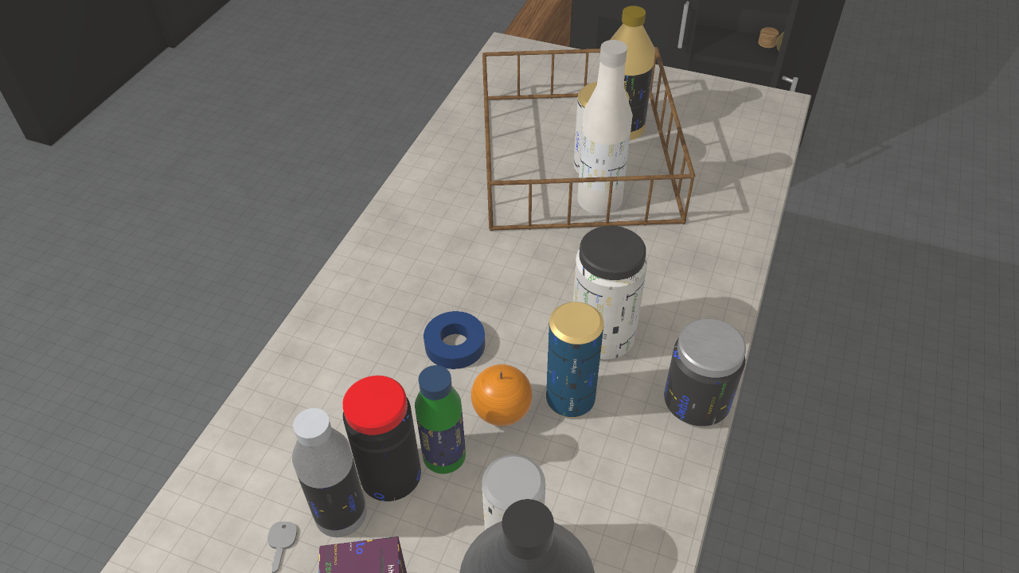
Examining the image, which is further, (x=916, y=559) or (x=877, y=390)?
(x=877, y=390)

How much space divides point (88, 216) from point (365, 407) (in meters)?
1.824

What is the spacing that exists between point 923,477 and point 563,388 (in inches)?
46.87

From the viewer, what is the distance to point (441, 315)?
0.974m

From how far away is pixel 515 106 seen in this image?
1.275 meters

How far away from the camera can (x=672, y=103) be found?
113.8 centimetres

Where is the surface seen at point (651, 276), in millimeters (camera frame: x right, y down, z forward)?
(174, -12, 1038)

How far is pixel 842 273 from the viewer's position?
2.092 meters

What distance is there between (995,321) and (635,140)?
1.262 meters

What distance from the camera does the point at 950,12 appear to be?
2909mm

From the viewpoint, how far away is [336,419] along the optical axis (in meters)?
0.903

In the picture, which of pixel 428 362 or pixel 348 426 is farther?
pixel 428 362

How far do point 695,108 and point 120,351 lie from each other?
4.653 feet

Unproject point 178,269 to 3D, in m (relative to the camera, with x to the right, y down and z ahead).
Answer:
(-0.829, -0.043, 2.121)

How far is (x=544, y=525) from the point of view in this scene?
48.5 cm

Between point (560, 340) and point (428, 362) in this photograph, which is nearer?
point (560, 340)

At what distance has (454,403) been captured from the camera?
790 mm
